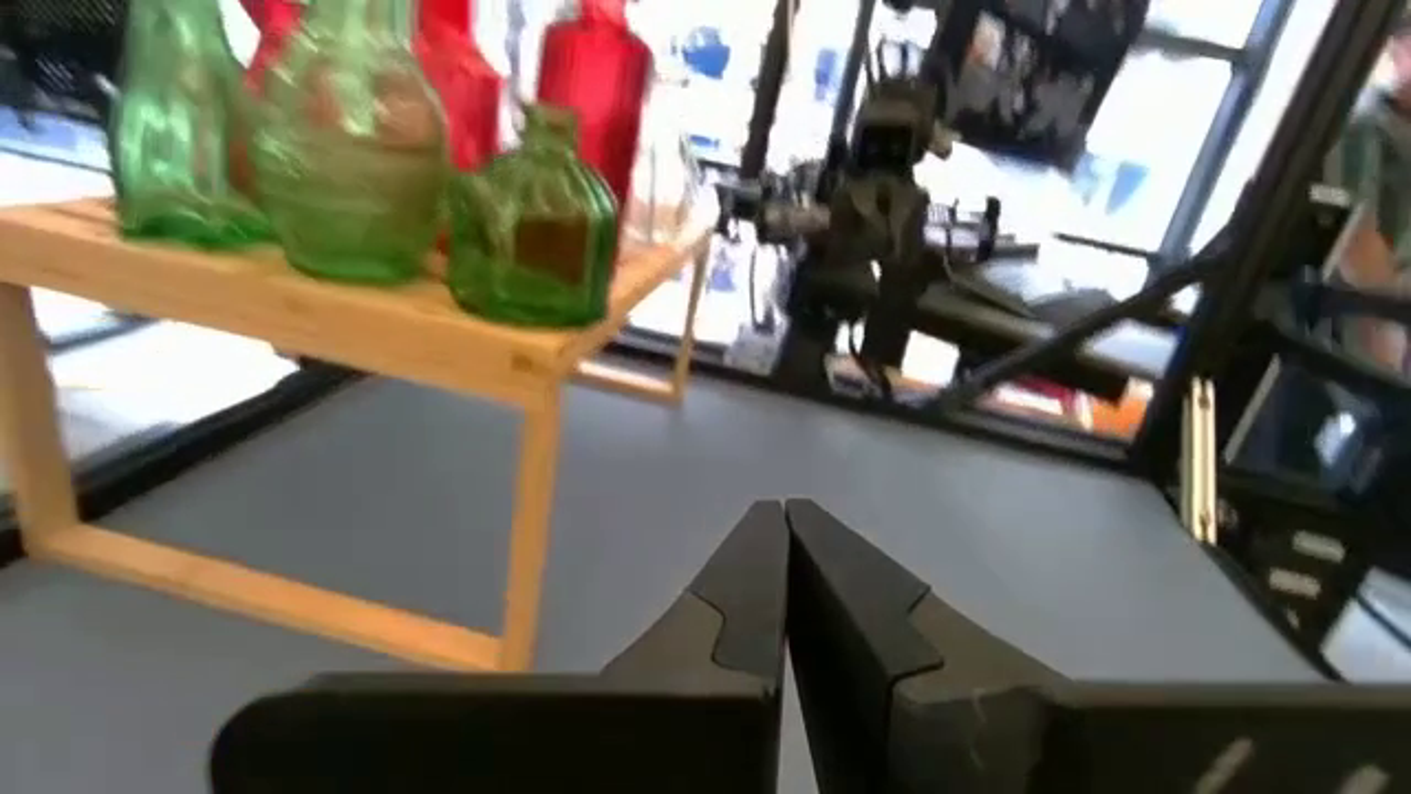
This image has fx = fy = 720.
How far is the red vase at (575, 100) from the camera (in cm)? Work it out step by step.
Real size ≈ 4.6 cm
Edges: (538, 94), (640, 112)
Size in pixels = √((640 − 538)² + (112 − 94)²) = 104 px
Depth = focal length × real size ÷ size in pixels = 720 × 4.6 ÷ 104 = 31.8 cm
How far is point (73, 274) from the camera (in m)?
0.279
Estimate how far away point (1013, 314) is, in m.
1.025
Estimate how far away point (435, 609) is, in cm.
36.0
